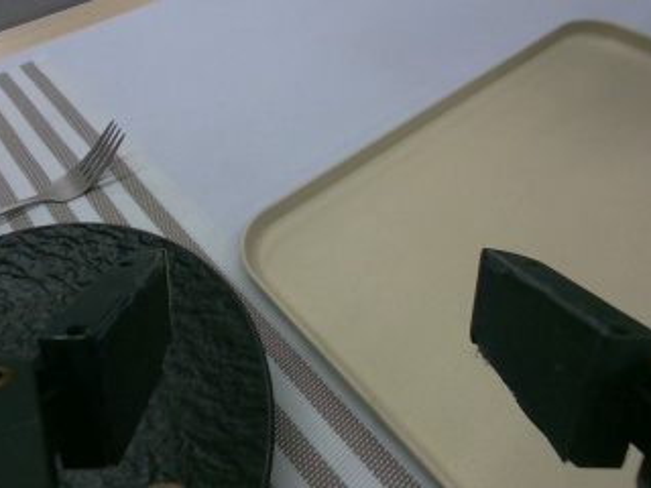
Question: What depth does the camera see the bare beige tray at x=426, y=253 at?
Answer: 25.3 cm

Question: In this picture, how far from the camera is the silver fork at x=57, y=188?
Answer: 27.0 cm

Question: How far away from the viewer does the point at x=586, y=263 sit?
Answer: 25.3 cm

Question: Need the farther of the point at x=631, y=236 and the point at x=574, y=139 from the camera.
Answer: the point at x=574, y=139

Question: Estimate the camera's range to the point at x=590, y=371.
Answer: 7.1 cm

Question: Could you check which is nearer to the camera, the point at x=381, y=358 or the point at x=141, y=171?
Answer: the point at x=381, y=358

